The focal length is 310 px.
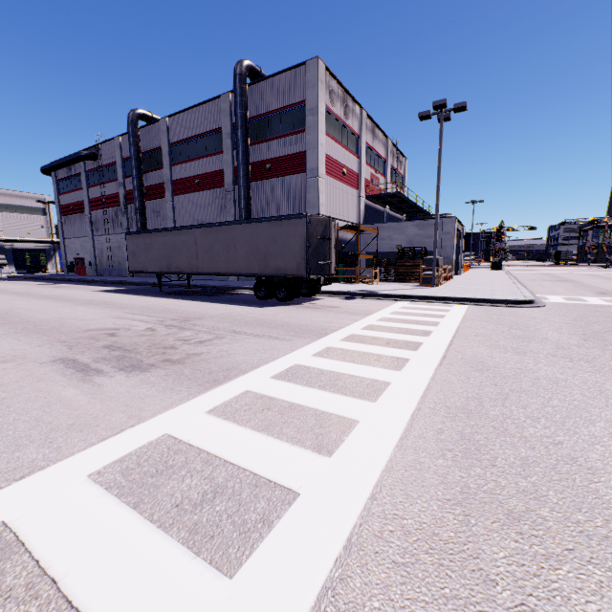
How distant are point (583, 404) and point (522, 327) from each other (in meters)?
5.33

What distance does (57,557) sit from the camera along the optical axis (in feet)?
6.91

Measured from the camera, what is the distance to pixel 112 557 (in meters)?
2.10

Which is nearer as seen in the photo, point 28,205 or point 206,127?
point 206,127

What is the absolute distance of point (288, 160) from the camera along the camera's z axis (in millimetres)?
22516

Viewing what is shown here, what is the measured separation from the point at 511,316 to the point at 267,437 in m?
10.4

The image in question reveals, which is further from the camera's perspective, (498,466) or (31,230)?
(31,230)

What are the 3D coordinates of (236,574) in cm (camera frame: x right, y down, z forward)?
(-45, 173, 198)

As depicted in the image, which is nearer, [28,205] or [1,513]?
[1,513]

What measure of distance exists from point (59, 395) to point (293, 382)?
11.7 ft

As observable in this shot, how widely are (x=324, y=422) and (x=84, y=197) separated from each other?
151 ft

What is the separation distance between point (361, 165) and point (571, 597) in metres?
29.9

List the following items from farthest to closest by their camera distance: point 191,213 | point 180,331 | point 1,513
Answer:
1. point 191,213
2. point 180,331
3. point 1,513

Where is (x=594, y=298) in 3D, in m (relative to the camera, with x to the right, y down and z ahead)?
(13.87, -0.34, 14.72)

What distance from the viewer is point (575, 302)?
13.6 metres

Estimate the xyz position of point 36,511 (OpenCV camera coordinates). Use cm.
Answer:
(-220, 167, 250)

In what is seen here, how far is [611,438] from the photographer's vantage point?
3412mm

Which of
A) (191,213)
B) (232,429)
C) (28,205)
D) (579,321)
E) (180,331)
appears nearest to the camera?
(232,429)

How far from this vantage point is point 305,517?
2.41 metres

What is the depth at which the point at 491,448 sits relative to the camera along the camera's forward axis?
326 cm

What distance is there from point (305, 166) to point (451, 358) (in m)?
19.4

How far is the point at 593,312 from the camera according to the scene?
11180mm

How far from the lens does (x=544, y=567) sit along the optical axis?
200cm
